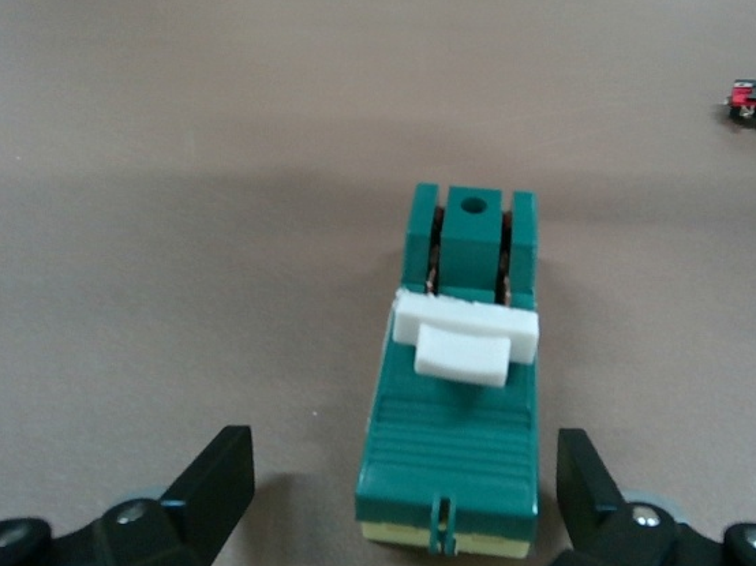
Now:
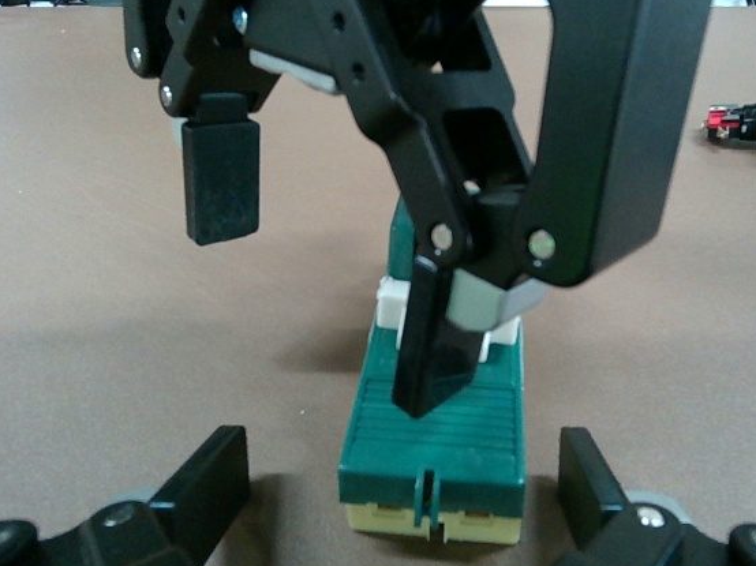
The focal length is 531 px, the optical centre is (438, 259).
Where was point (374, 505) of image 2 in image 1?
[389, 523]
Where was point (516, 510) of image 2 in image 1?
[528, 535]
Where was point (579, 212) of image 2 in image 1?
moved
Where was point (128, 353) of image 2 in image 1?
[139, 344]
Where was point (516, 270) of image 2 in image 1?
moved
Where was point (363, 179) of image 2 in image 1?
[372, 153]
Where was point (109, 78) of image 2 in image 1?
[104, 26]
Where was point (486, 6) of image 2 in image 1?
out of view
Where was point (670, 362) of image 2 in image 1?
[680, 368]
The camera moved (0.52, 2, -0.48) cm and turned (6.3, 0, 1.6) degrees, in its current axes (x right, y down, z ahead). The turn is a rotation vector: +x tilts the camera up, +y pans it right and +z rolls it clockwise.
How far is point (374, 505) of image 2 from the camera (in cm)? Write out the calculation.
In image 1: (389, 523)
Lens distortion: small
Corrected for the turn = (389, 523) rotated by (-6.3, 0, -1.6) degrees = (395, 602)
Disparity in y = 602 - 505 = 97 px
Pixels from centre = 602 - 259 = 343 px
Depth = (focal length × move down - pixels from centre × move ahead) / disparity = (531 × 2 - 343 × (-0.48)) / 97 = (1062 - (-164.64)) / 97 = 1226.64 / 97 = 12.6 cm
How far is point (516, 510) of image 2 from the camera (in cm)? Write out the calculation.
In image 1: (528, 535)
Lens distortion: small
Corrected for the turn = (528, 535) rotated by (-6.3, 0, -1.6) degrees = (543, 611)
Disparity in y = 611 - 510 = 101 px
Pixels from centre = 611 - 259 = 352 px
Depth = (focal length × move down - pixels from centre × move ahead) / disparity = (531 × 2 - 352 × (-0.48)) / 101 = (1062 - (-168.96)) / 101 = 1230.96 / 101 = 12.2 cm
